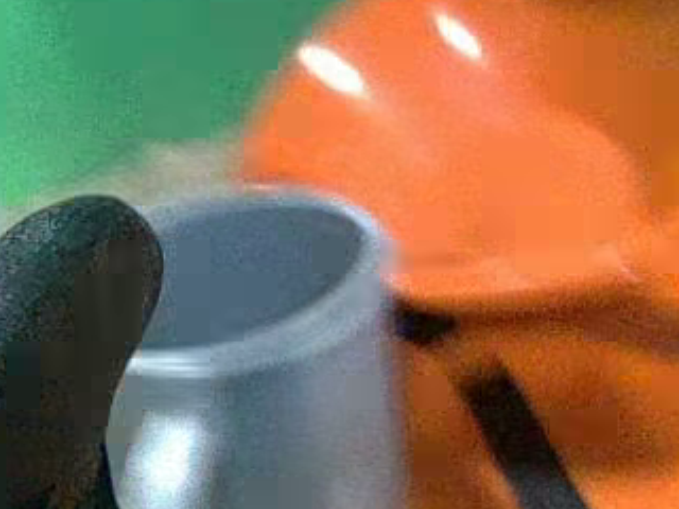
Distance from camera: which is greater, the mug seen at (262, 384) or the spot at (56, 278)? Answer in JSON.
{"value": "mug seen at (262, 384)"}
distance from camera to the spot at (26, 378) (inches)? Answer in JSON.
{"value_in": 2.8}
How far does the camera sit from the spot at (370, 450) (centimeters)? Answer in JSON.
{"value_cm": 21.4}
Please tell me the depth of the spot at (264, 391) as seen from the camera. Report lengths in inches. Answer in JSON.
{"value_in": 7.5}
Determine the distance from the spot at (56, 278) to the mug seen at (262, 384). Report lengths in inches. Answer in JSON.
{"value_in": 4.5}
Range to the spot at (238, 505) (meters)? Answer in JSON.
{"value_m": 0.200}
